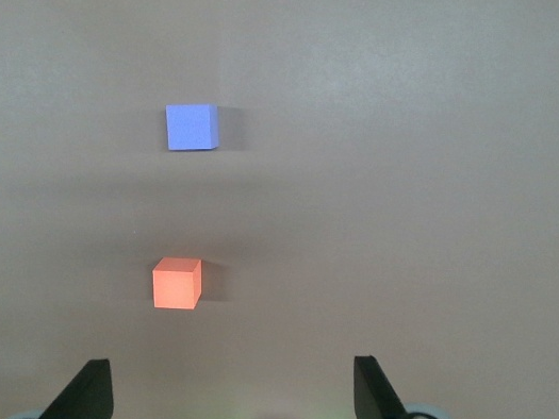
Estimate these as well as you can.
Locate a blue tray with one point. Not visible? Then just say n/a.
n/a
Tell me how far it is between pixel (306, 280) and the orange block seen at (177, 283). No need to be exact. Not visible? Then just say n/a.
203 mm
